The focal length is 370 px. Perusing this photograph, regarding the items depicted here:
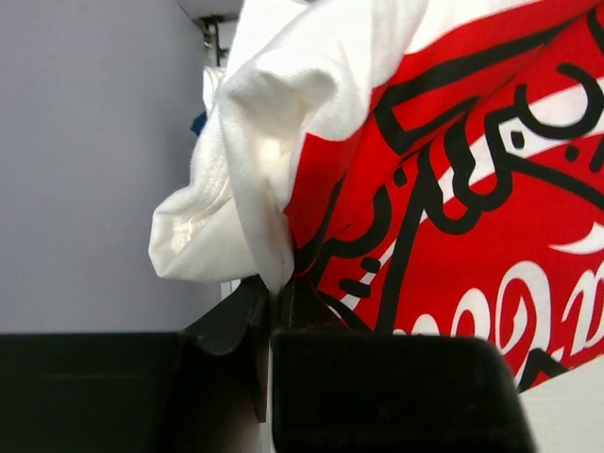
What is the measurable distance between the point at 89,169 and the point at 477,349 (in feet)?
0.665

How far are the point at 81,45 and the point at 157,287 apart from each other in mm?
147

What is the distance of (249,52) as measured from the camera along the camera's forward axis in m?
0.122

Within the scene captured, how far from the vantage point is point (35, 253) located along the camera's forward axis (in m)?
0.154

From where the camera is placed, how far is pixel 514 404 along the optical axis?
31mm

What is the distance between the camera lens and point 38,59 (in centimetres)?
16.1

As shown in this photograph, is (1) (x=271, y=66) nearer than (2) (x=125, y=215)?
Yes

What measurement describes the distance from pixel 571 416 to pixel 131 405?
1.053ft

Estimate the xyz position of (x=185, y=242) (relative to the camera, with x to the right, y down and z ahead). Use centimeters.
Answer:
(-3.7, 0.4, 12.5)

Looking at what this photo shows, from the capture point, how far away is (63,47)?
0.576ft

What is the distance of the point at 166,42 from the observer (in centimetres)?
27.4

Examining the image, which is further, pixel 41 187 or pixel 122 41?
pixel 122 41

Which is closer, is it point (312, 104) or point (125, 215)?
point (312, 104)

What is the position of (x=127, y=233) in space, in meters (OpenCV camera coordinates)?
(-0.099, 0.002, 0.219)

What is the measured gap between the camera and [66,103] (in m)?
0.176

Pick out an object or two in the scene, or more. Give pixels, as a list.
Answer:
- Coca-Cola t-shirt (453, 170)

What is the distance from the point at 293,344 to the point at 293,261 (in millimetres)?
90

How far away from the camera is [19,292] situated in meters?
0.146
